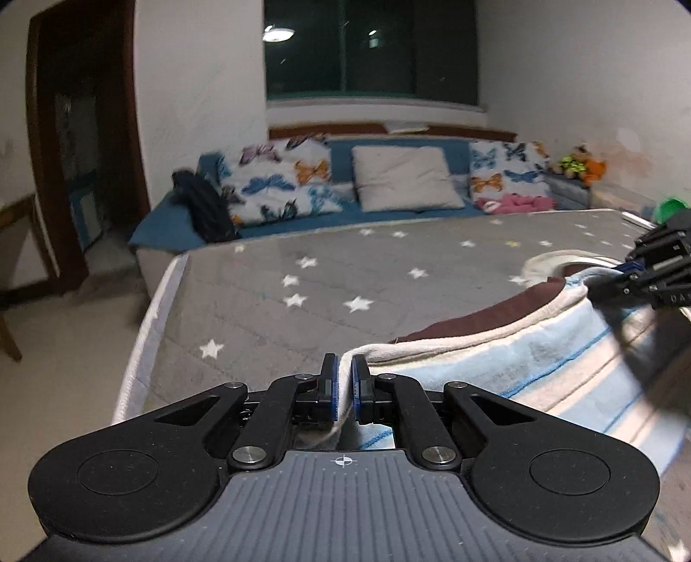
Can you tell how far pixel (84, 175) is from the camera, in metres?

2.23 m.

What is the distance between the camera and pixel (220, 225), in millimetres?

1221 mm.

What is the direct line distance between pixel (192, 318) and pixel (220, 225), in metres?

1.01 m.

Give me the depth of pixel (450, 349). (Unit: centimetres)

18 cm.

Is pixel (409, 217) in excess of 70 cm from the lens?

Yes.

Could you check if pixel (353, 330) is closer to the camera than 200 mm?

No.

